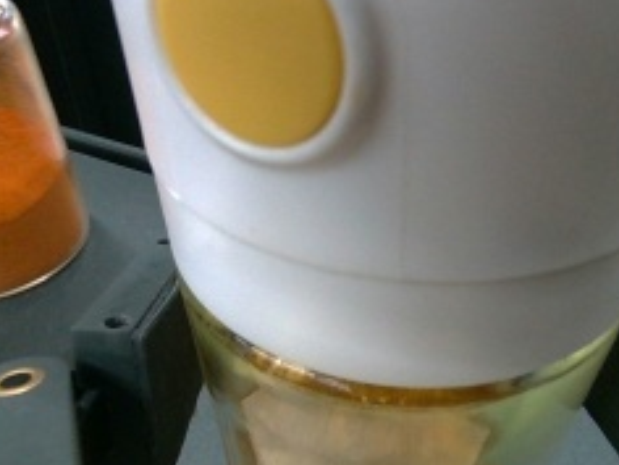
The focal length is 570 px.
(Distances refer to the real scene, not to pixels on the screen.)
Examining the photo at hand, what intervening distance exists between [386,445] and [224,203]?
3.4cm

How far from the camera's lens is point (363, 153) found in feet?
0.148

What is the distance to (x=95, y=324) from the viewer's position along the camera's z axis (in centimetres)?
7.2

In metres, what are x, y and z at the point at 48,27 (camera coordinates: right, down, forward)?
(-0.557, -0.439, 1.232)

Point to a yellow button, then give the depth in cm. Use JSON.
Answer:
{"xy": [253, 32], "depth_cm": 4.2}

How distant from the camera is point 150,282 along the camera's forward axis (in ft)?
0.268

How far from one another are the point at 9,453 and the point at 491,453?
0.053 metres

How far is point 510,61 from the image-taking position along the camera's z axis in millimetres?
39

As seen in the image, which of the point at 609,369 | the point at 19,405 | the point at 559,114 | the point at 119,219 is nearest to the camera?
the point at 559,114

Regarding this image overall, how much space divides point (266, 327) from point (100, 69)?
148.7 centimetres

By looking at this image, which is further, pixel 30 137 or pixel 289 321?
pixel 30 137

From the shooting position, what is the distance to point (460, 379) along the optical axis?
2.38 inches

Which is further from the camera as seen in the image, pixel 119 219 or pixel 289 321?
pixel 119 219

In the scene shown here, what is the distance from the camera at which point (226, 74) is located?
4.5 centimetres

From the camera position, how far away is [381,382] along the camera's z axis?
61 millimetres

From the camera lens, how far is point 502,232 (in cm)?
4.9

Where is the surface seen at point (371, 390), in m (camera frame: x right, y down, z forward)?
(0.007, 0.017, 0.062)
